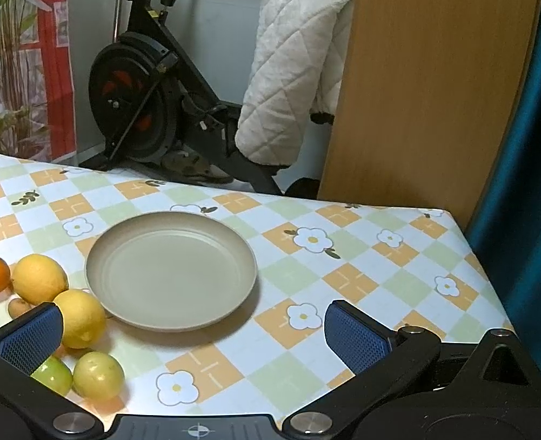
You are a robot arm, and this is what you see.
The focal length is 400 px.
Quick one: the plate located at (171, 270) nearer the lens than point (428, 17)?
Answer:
yes
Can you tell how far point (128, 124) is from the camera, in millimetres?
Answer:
1413mm
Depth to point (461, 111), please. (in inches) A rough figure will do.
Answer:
24in
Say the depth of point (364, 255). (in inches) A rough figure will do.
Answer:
22in
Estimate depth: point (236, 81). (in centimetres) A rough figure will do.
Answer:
147cm
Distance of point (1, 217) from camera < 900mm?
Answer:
yes
